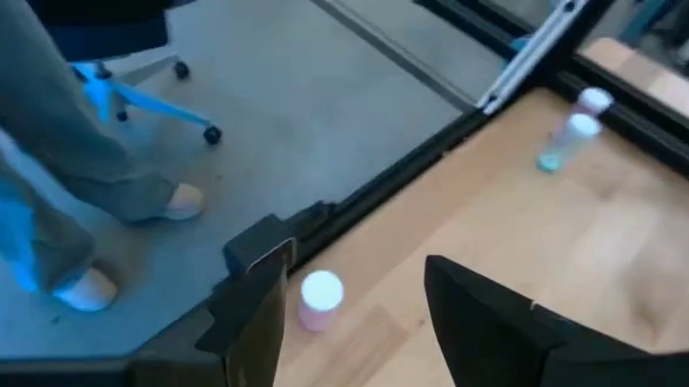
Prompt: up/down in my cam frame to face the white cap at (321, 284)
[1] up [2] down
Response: 2

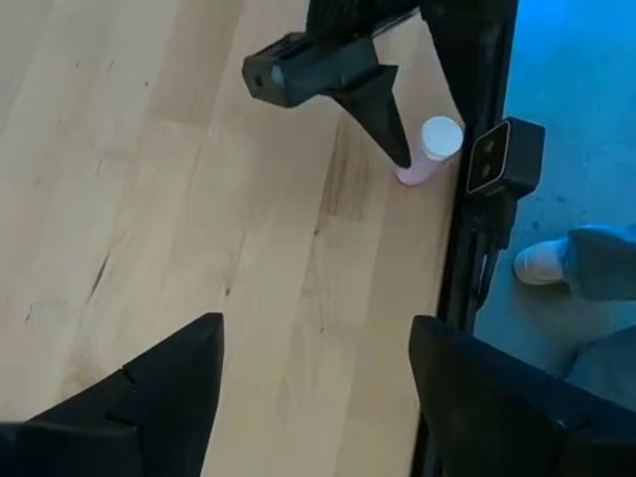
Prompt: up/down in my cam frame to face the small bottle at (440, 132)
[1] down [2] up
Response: 2

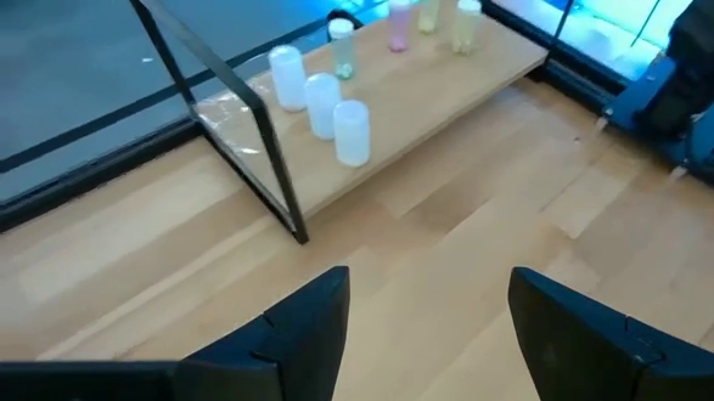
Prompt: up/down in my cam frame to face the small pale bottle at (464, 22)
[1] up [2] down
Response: 1

